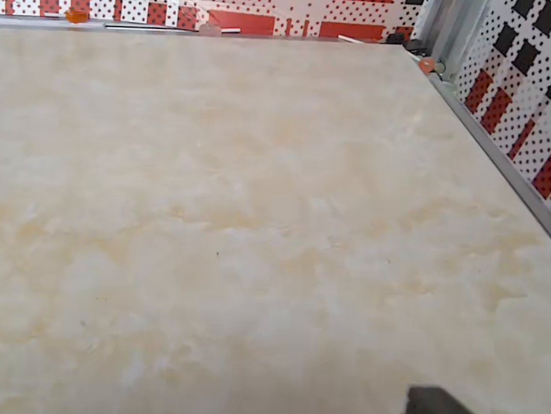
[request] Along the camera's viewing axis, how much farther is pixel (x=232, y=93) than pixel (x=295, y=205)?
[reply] approximately 7.2 cm
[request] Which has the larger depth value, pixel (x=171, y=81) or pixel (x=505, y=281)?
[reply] pixel (x=171, y=81)
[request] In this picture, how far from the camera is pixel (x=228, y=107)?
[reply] approximately 36.0 cm
